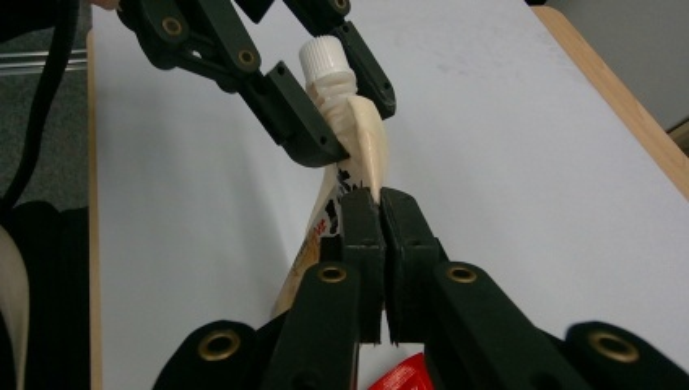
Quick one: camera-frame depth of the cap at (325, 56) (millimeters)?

108mm

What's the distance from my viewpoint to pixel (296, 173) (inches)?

10.8in

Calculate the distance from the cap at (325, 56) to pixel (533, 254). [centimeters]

24.8cm

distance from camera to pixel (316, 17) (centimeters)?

15.0cm

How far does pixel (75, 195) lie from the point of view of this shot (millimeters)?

751mm

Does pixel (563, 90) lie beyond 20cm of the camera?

yep

